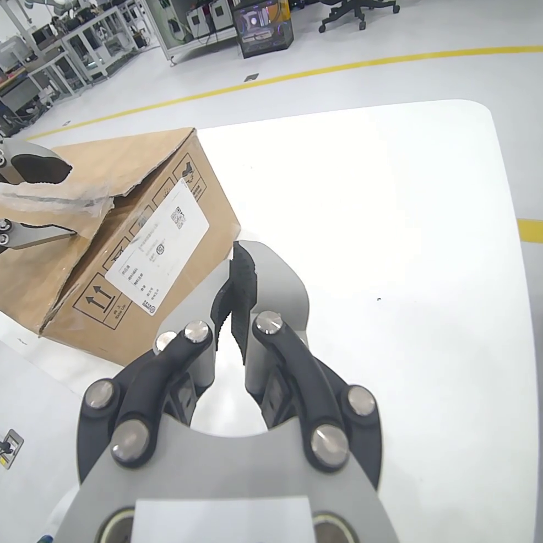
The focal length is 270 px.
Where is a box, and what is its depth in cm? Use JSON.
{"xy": [56, 289], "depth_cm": 20.0}
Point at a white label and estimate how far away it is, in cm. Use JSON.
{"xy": [144, 272], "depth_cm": 25.9}
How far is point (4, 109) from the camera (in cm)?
406.2
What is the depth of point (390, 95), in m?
1.47
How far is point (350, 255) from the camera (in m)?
0.32
